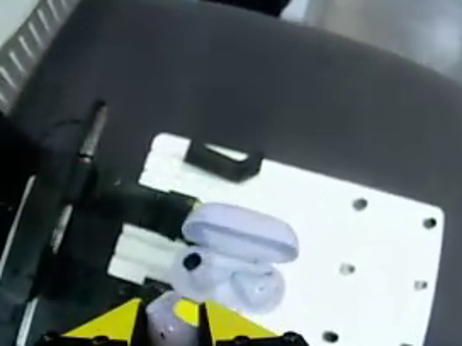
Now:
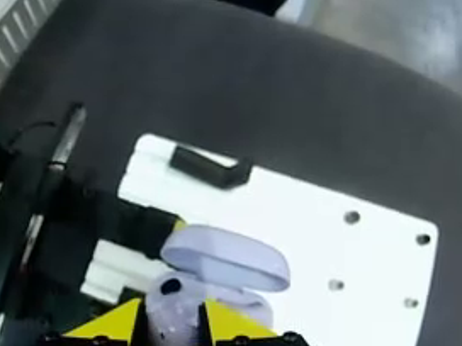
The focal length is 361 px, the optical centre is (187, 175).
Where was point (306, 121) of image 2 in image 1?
[312, 115]
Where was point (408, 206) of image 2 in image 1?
[414, 192]
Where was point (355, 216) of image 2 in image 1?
[363, 203]
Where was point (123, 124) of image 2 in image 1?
[140, 123]
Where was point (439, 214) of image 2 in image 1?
[444, 199]
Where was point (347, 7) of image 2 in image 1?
[350, 4]
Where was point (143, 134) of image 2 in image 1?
[158, 134]
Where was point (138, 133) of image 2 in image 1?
[154, 132]
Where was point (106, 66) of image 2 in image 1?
[120, 71]
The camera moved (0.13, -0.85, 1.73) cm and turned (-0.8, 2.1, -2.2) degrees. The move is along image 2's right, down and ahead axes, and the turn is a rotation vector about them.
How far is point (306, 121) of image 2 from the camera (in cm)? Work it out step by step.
In image 1: (312, 115)
Lens distortion: too large to triangulate
Depth ~ 32.2 cm
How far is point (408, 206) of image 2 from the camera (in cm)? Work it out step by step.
In image 1: (414, 192)
Lens distortion: too large to triangulate
Depth ~ 29.3 cm
